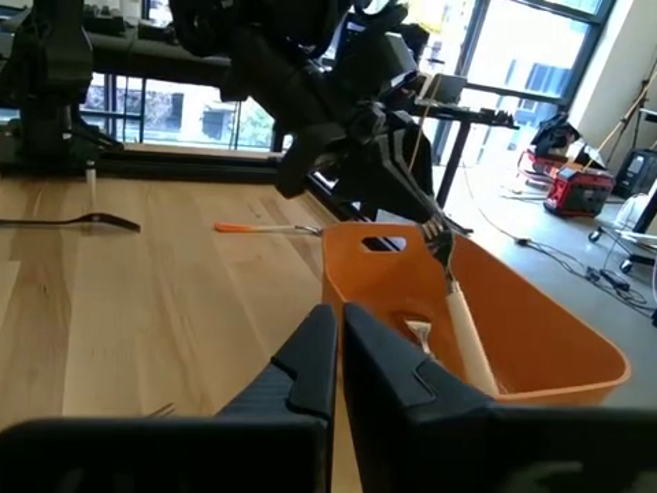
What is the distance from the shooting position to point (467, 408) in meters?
0.06

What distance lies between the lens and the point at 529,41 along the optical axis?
13.808 ft

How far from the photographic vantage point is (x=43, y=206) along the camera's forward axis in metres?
0.47

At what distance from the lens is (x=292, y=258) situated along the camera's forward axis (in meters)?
0.48

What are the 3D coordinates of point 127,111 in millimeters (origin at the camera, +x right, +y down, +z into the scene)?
(-1354, -909, 2900)

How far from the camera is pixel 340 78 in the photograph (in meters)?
0.34

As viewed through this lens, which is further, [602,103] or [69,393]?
[602,103]

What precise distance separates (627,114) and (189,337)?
17.600 ft

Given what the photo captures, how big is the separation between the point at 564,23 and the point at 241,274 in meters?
4.86

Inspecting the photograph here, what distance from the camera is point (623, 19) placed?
4166 millimetres

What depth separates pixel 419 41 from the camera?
2369mm

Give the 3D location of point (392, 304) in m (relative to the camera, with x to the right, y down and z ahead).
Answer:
(0.058, 0.054, 0.421)

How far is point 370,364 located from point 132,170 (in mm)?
602

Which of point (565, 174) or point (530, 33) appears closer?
point (565, 174)

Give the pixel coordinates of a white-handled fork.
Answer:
[456,318]

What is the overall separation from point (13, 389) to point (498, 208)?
3.89 metres

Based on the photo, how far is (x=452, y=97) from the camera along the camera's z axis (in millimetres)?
3044

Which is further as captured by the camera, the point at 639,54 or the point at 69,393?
the point at 639,54
